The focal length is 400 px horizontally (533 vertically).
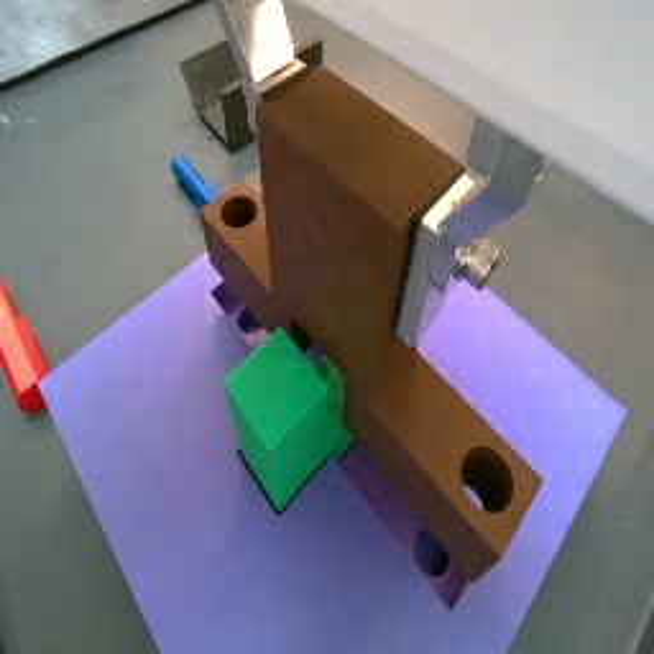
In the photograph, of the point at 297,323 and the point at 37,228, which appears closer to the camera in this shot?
the point at 297,323

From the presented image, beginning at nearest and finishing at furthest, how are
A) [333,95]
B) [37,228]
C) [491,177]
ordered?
[491,177], [333,95], [37,228]

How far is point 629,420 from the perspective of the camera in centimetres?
27.6

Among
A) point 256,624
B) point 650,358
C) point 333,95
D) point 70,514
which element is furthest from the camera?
point 650,358

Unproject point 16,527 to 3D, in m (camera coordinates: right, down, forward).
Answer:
(-0.180, 0.088, 0.235)

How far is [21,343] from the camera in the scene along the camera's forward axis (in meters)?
0.27

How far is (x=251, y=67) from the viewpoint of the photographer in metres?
0.14

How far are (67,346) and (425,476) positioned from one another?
26.6cm

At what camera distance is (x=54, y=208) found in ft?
1.17

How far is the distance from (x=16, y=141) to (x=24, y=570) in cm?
32.7

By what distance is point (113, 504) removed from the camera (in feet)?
0.62

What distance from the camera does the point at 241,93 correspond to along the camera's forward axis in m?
0.37

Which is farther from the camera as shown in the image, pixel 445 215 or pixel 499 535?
pixel 499 535

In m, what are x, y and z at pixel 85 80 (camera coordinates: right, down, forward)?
(-0.265, -0.212, 0.449)

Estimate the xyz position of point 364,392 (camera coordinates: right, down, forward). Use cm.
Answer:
(1.8, 1.9, 16.5)

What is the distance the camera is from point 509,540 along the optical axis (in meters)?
0.14

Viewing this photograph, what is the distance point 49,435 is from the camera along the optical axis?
0.26 metres

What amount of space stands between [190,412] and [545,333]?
0.26m

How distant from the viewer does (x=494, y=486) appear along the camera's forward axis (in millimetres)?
170

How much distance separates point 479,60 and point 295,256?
0.337 feet

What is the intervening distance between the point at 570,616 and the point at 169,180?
39.3cm

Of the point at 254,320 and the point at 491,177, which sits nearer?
the point at 491,177

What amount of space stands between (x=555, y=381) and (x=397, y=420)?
0.12 m
